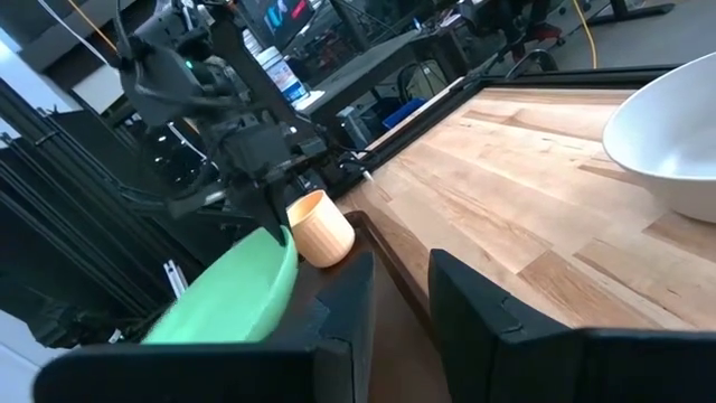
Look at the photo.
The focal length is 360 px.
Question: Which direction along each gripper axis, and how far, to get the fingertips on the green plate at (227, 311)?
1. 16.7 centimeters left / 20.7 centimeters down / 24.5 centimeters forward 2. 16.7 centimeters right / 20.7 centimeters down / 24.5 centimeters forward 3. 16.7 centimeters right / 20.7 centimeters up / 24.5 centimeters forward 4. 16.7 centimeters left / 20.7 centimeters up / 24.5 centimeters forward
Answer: 1

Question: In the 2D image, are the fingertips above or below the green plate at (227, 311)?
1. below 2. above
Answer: 2

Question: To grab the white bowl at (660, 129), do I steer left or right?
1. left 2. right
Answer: 2

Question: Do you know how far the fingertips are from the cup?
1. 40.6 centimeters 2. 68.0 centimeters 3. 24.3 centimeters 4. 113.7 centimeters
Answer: 1

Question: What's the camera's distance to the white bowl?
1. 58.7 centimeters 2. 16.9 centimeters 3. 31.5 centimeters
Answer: 3

